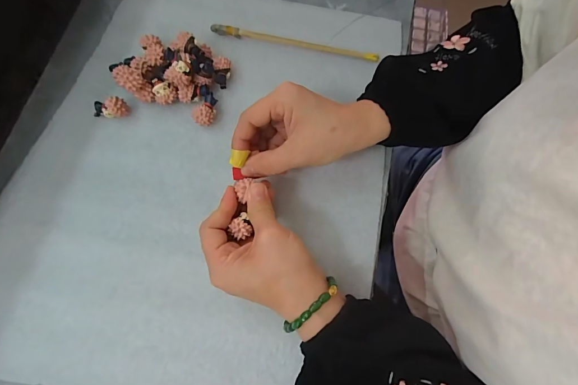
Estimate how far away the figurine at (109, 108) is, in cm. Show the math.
Edges: (93, 107), (130, 107)
Real size across the line of sight ~ 3.5 cm
Size in pixels = 130 - 93 = 37 px
Focal length ~ 350 px
Depth = focal length * real size / size in pixels = 350 * 3.5 / 37 = 33.1 cm
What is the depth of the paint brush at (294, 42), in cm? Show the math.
Edges: (210, 27), (380, 59)
Real size across the line of sight ~ 18.5 cm
Size in pixels = sqrt((380 - 210)**2 + (59 - 27)**2) = 173 px
Depth = focal length * real size / size in pixels = 350 * 18.5 / 173 = 37.4 cm
